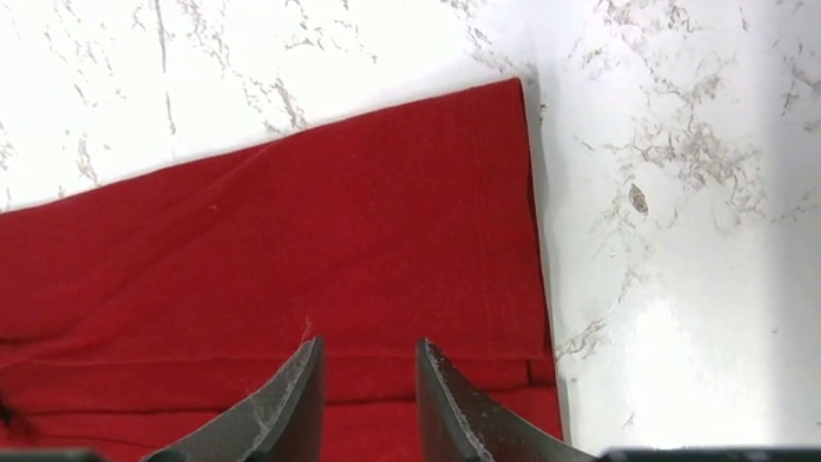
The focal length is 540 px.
(1) how much do we shift the wrist sideways to center the fingers on the red cloth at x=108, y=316
Use cm. Answer in a sentence.
Solution: Seen from the wrist camera, the red cloth is offset from the fingertips by 16.0 centimeters left.
(2) Lateral shift needed to align the end effector with the marble, in cm? Answer in a sentence.
Solution: I need to move sideways to line up with the marble, and the move is 16.8 centimeters left.
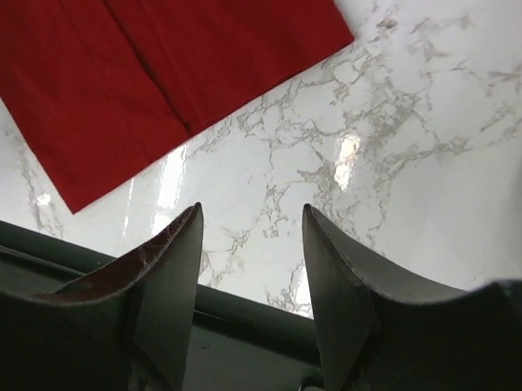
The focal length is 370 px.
(3) how much do we shift the wrist sideways to center the fingers on the red cloth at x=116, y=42
Use cm. Answer in a sentence.
Solution: Seen from the wrist camera, the red cloth is offset from the fingertips by 10.1 centimeters left.
(4) Lateral shift needed to align the end effector with the marble, in cm? Answer in a sentence.
Solution: I need to move sideways to line up with the marble, and the move is 11.9 centimeters right.
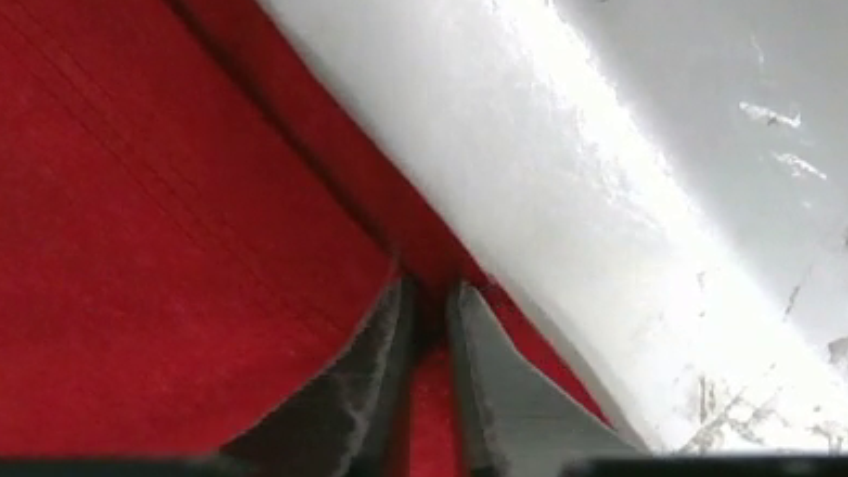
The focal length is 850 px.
(5) how much do we shift the wrist sideways to center the fingers on the red cloth at x=70, y=217
Use cm. Answer in a sentence.
Solution: Seen from the wrist camera, the red cloth at x=70, y=217 is offset from the fingertips by 6.0 centimeters left.
